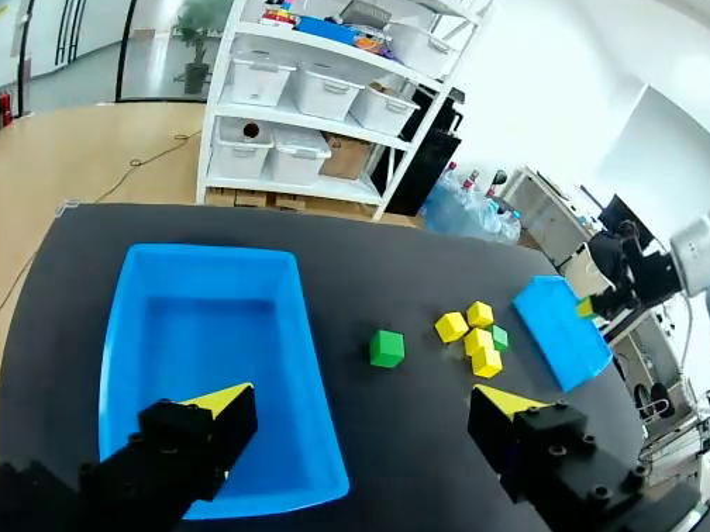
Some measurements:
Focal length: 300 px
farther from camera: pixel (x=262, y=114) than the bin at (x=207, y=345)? Yes
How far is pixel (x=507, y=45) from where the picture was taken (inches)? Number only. 60.3
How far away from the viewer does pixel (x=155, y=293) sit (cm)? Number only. 26.4
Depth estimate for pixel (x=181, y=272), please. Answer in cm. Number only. 25.9
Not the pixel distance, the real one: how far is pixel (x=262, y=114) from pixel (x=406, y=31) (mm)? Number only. 836
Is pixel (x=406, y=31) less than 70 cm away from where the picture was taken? No
